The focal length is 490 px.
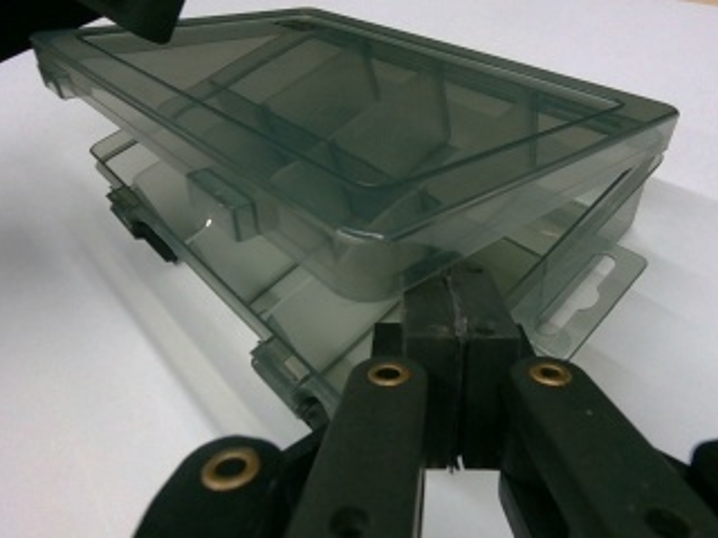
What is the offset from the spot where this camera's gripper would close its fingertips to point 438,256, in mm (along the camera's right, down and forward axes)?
(-4, -9, -25)

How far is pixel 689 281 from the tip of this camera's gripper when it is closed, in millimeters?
105

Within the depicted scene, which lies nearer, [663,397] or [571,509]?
[571,509]

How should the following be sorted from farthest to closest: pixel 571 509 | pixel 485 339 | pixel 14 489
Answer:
pixel 14 489 > pixel 485 339 > pixel 571 509

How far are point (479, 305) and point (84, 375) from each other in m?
0.173

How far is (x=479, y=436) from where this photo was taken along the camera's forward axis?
77 millimetres

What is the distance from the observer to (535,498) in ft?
0.207

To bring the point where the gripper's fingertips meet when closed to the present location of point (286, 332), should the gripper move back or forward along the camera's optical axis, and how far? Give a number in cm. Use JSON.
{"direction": "forward", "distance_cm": 2.8}

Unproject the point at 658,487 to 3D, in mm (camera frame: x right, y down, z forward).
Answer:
(31, 23, 48)

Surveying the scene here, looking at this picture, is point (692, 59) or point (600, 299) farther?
point (692, 59)

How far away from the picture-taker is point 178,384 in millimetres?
183

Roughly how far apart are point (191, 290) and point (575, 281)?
6.06 inches

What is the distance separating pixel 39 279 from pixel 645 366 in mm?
259

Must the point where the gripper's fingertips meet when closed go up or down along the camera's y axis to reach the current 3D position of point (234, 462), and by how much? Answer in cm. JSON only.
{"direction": "down", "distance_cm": 1.7}

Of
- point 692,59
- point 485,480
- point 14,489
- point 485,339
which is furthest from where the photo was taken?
point 692,59

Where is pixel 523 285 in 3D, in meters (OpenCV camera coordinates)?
(0.039, 0.004, 0.111)

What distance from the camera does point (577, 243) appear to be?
0.426 feet

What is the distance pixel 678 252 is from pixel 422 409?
0.149 metres

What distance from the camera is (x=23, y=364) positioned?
209mm

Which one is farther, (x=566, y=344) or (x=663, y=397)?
(x=663, y=397)

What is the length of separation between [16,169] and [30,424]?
0.198 m

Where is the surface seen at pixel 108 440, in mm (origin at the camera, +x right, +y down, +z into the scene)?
(-86, 59, 175)

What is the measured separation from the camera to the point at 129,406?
18.2 cm

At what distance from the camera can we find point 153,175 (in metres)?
0.201

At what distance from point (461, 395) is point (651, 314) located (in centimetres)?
11.1

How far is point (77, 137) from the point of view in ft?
1.071

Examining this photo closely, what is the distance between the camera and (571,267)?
0.426ft
